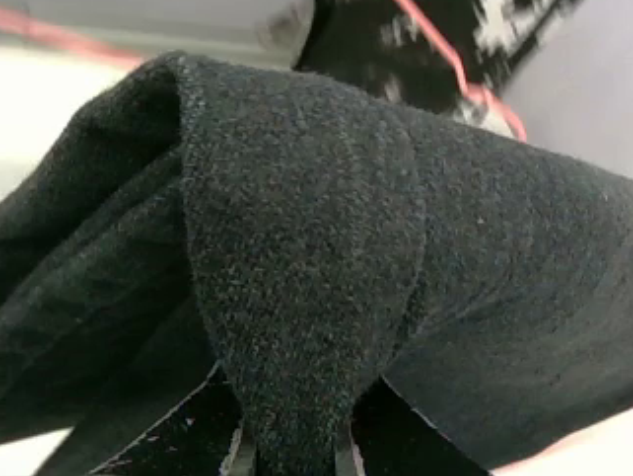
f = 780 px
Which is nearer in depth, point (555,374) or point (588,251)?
point (588,251)

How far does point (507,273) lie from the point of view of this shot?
140 millimeters

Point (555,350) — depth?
182 millimeters

